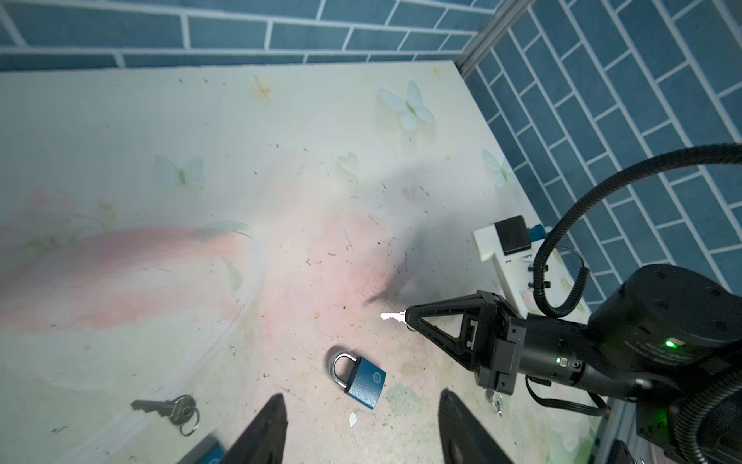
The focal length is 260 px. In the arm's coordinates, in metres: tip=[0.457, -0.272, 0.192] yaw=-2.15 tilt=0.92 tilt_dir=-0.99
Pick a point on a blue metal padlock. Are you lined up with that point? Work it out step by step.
Blue metal padlock: at (364, 385)
Where the gripper would land, going straight down: (268, 377)
Offset right in the image ≈ 0.094 m
Offset up in the image ≈ -0.010 m
Image right, in the arm's axes = (cos(yaw), sin(yaw)) = (cos(-2.15), sin(-2.15)) = (-0.547, -0.837)
Image up, in the arm's axes = (-sin(yaw), cos(yaw)) = (0.837, -0.547)
Move = offset right * image right + offset up * image up = 0.094 * (-0.547, -0.837) + (-0.010) * (0.837, -0.547) = (-0.060, -0.073) m
Target = tip + move = (0.457, -0.272) + (-0.060, -0.073) = (0.397, -0.345) m
Length of the move = sqrt((-0.060)^2 + (-0.073)^2) = 0.094 m
Lined up (within 0.02 m)? 0.094 >= 0.02, so no
